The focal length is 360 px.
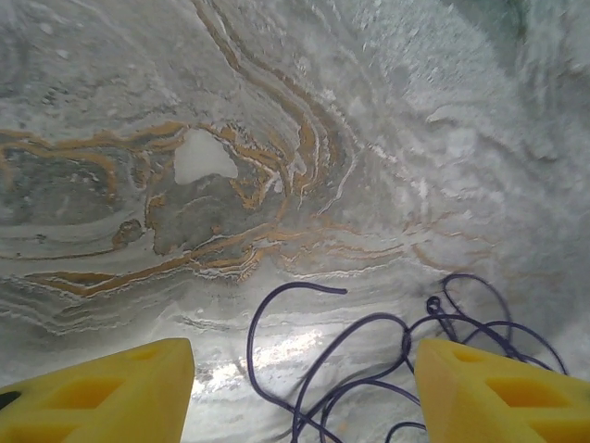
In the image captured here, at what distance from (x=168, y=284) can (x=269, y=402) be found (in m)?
0.062

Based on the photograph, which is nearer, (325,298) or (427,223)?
(325,298)

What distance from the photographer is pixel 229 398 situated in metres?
0.131

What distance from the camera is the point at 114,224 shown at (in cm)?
11.0

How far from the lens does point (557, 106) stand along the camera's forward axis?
0.225 metres

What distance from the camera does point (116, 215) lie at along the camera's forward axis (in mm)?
110

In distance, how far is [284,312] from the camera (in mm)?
140

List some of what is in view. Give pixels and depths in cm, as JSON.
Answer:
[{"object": "table", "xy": [277, 356], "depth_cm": 14.0}]

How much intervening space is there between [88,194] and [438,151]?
15.0 centimetres

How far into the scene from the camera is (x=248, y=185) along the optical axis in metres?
0.130

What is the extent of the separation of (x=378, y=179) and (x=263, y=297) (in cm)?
7.1

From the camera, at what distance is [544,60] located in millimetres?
215

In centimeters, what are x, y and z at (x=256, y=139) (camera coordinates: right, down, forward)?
(-1.4, -2.9, 13.0)

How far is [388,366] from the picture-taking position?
0.168 meters

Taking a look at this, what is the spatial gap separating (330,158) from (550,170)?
6.62 inches

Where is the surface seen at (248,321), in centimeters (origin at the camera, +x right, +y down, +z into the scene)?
(-1.7, 3.6, 13.3)

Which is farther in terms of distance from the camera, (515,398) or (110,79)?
(110,79)
